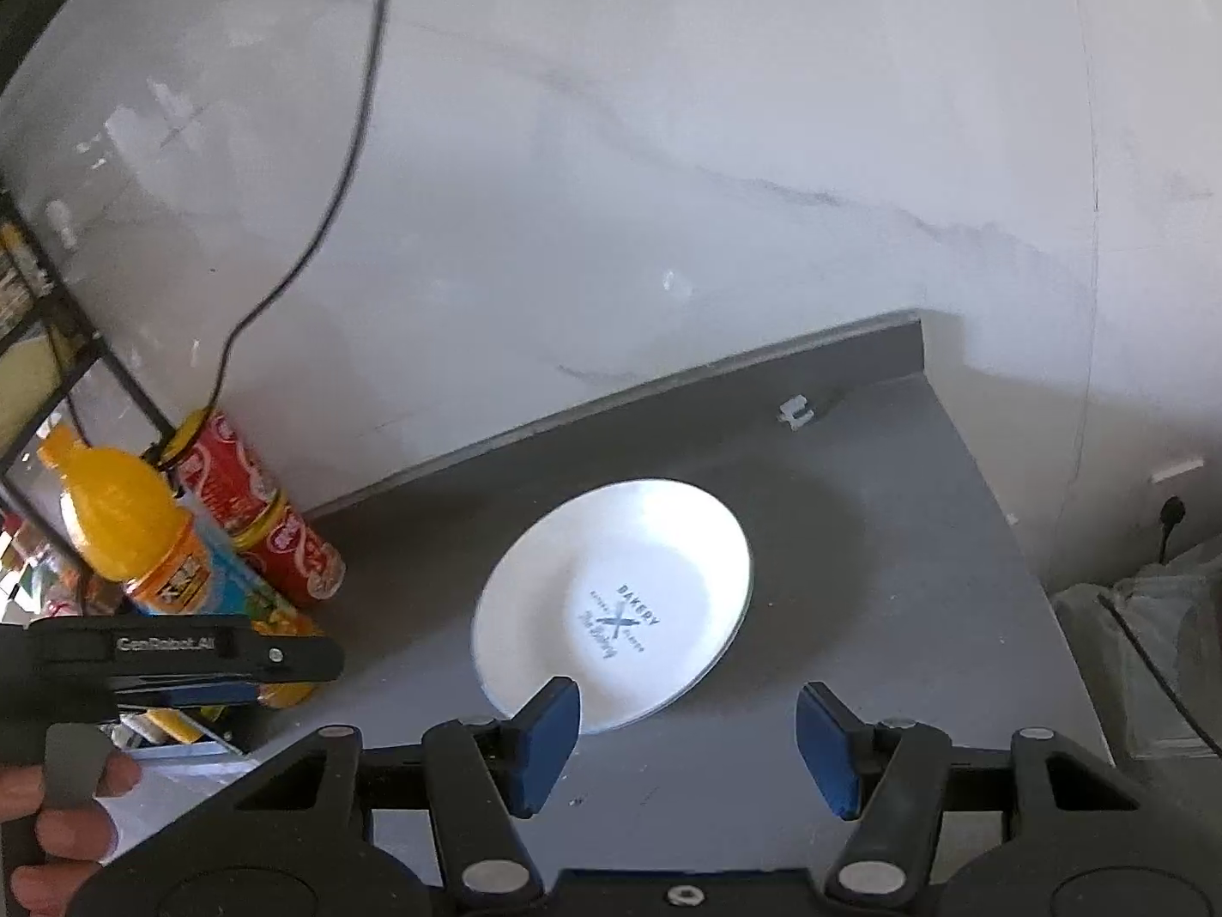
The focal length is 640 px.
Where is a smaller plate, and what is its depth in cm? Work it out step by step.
Location: (622, 593)
Endpoints: (484, 689), (738, 524)
Size in the image = √((738 - 484)² + (689 - 524)²) = 303 px
Actual size ≈ 17.5 cm
Distance = focal length · actual size / size in the image = 640 · 17.5 / 303 = 37.0 cm
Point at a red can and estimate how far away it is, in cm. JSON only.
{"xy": [293, 558], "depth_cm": 47.0}
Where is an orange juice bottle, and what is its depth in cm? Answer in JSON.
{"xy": [160, 547], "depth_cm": 32.1}
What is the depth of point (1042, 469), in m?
0.550
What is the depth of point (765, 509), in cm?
41.0
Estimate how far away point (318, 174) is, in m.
0.315
